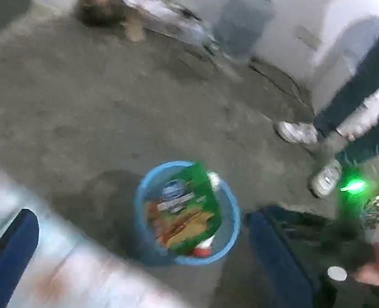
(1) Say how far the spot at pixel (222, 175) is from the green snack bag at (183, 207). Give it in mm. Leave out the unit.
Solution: 437
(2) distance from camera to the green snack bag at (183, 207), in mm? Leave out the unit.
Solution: 594
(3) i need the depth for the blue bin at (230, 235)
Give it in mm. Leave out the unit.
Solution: 619
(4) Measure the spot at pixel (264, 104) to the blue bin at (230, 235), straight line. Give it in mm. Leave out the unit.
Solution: 938
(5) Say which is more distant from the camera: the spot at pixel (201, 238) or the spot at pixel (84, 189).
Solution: spot at pixel (84, 189)
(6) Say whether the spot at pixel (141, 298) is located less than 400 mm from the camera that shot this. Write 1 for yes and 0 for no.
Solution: 1
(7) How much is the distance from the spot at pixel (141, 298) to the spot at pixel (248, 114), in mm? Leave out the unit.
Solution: 1139
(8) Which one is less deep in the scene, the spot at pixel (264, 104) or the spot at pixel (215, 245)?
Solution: spot at pixel (215, 245)
